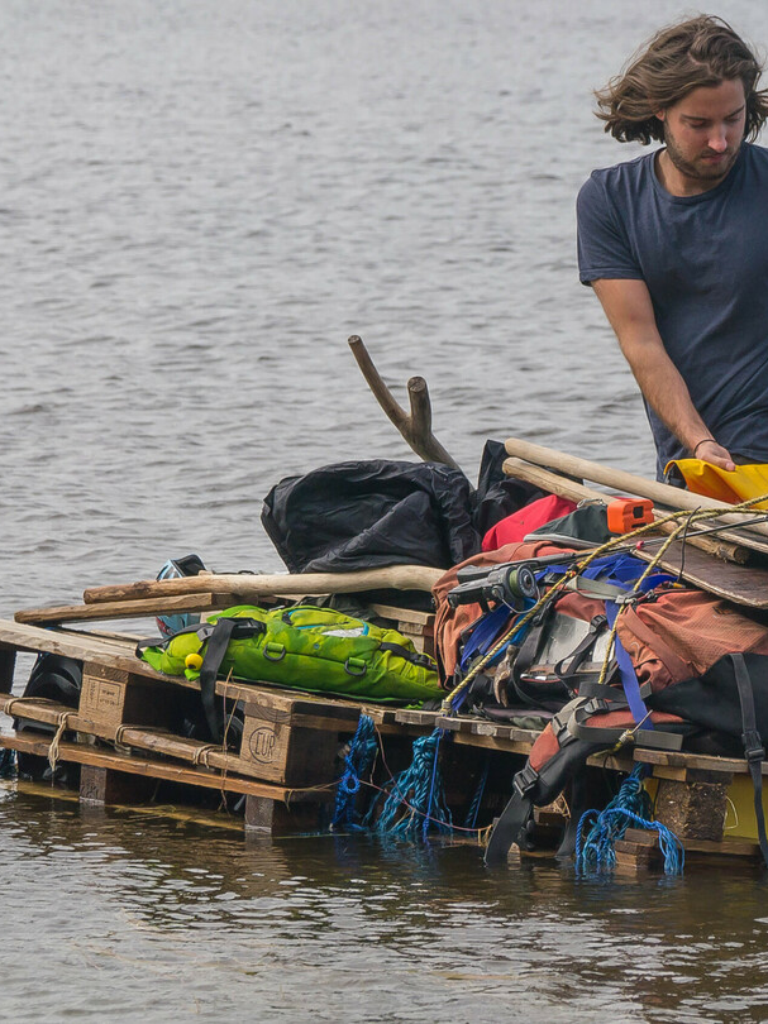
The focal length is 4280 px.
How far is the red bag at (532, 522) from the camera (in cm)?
1371.1
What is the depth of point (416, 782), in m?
13.102
